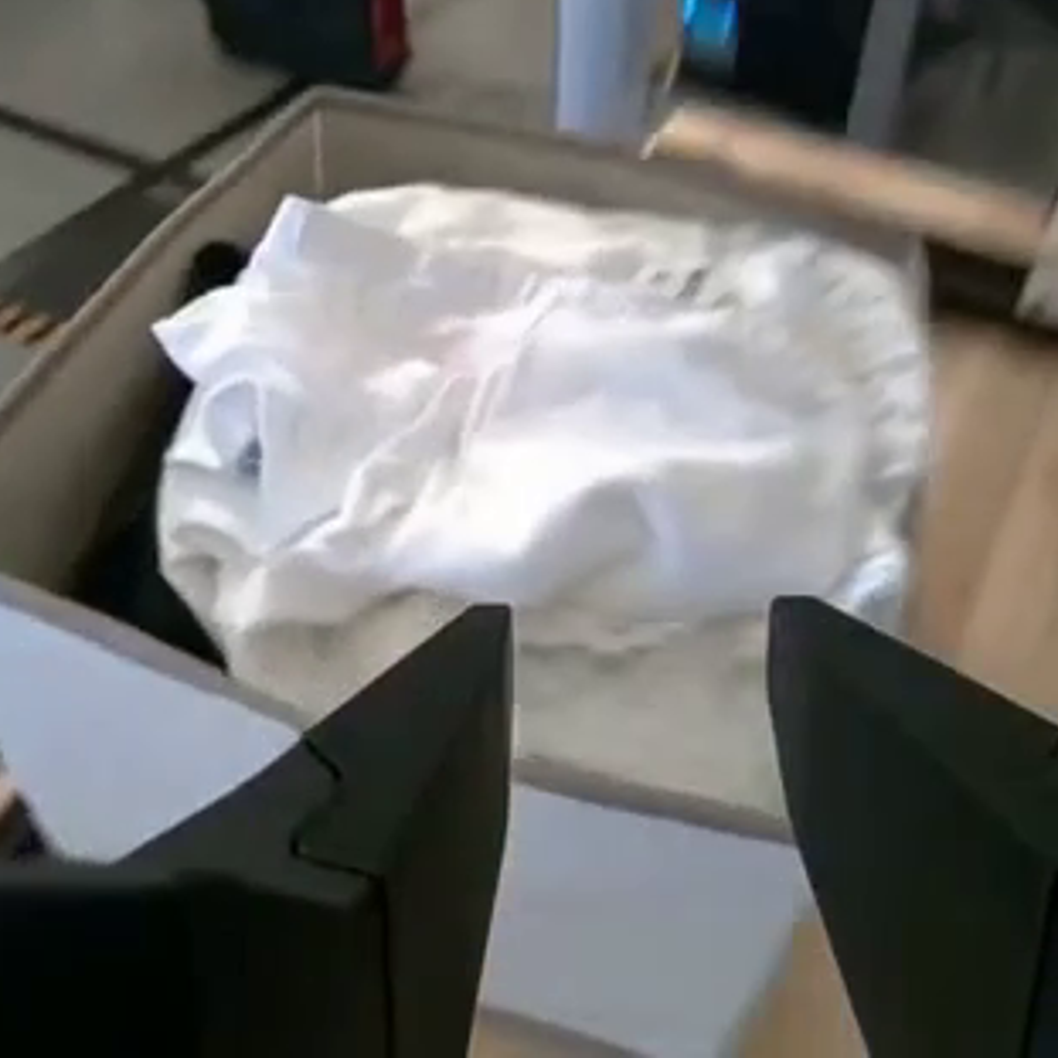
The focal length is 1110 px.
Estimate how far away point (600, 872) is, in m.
0.319
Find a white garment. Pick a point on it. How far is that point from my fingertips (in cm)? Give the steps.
Where the fingertips would meet: pixel (629, 648), depth ≈ 11.0 cm
White garment: pixel (556, 409), depth ≈ 35.8 cm
Ahead = object depth - fingertip depth = 35.8 - 11.0 = 24.8 cm
Right of the fingertips ≈ -0.1 cm
Down from the fingertips ≈ -3.4 cm
Straight-line distance = sqrt(ahead^2 + right^2 + down^2) = sqrt(24.8^2 + (-0.1)^2 + (-3.4)^2) = 25.0 cm
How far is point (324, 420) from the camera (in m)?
0.356
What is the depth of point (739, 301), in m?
0.412
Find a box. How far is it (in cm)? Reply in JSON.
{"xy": [651, 889], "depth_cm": 31.9}
